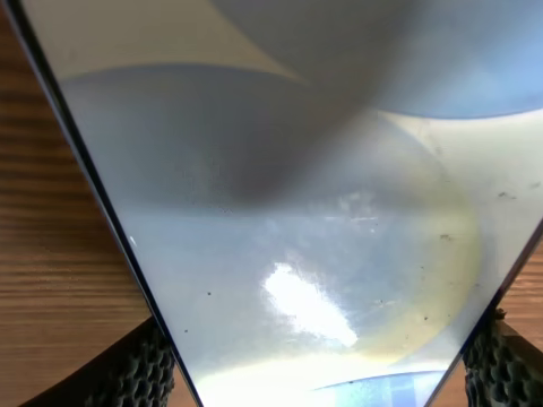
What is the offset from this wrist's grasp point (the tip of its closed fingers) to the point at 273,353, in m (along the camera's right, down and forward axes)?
(-0.008, 0.002, -0.006)

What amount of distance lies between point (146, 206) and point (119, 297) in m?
0.044

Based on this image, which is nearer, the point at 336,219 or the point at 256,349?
the point at 336,219

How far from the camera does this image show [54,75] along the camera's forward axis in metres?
0.052

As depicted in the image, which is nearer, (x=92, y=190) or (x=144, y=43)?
(x=144, y=43)

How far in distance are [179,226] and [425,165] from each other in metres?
0.043

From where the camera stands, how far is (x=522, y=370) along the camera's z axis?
6.2 centimetres

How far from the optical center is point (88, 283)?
0.306 ft

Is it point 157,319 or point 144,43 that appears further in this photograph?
point 157,319

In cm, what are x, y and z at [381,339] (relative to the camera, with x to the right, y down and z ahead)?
(2.6, 3.2, 8.4)

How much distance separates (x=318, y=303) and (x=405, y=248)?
2.2 cm

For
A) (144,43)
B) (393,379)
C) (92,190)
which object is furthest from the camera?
(393,379)

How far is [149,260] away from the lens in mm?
72

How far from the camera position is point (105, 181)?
0.062 meters

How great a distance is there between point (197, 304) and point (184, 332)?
0.012 metres

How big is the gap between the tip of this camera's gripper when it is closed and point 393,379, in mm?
28

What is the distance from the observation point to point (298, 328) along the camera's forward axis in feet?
0.271

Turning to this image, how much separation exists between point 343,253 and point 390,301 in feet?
0.058

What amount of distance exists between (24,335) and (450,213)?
0.387 feet

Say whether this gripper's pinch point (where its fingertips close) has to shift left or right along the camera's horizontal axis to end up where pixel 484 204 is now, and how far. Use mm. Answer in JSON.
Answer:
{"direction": "right", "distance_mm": 29}

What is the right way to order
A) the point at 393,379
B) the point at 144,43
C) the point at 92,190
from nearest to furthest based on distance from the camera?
the point at 144,43 → the point at 92,190 → the point at 393,379

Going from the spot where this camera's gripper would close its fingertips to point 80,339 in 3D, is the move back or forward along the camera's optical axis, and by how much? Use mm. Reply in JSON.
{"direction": "forward", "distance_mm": 18}

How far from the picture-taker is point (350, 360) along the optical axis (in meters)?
0.090

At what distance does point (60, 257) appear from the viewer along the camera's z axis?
86 mm

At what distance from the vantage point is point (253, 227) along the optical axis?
6.6 centimetres

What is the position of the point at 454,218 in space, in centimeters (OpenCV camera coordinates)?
(3.2, 0.3, 6.2)

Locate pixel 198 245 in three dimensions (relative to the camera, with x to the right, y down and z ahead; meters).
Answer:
(-0.013, 0.008, 0.069)
